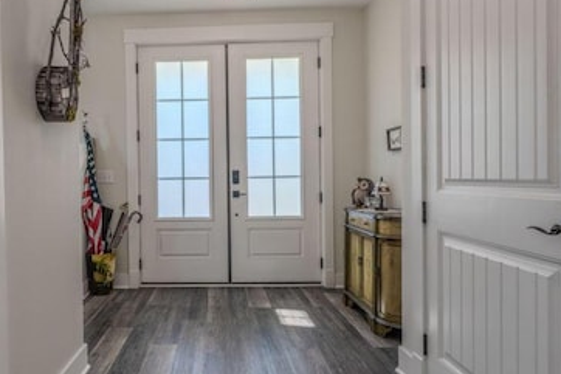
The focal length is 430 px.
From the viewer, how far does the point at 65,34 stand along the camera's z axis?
2.00m

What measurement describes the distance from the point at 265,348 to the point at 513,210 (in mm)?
1593

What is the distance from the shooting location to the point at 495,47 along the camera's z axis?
66.2 inches

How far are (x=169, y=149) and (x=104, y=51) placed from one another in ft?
3.62

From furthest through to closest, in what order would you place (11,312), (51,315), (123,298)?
1. (123,298)
2. (51,315)
3. (11,312)

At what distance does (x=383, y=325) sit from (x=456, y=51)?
173 centimetres

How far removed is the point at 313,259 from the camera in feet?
13.6

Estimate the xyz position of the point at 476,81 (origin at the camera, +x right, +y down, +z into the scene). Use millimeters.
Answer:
(716, -401, 1796)

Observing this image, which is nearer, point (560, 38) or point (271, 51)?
point (560, 38)

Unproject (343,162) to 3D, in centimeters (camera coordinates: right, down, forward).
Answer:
(54, -23, 414)

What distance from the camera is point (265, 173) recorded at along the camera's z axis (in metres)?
4.06

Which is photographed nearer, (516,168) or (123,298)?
(516,168)

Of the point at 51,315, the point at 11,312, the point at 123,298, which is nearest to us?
the point at 11,312

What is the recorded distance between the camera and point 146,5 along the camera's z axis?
3612mm

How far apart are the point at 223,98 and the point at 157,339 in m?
2.24

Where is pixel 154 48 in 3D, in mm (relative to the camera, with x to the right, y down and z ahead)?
(-1196, -1298, 3840)

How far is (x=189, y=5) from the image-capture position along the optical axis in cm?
371

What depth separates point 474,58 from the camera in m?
1.80

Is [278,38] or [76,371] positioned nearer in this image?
[76,371]

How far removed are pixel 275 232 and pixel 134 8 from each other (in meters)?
2.42

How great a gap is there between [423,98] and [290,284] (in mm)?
2438

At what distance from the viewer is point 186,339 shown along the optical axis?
8.76ft

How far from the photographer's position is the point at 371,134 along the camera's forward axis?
4.05m
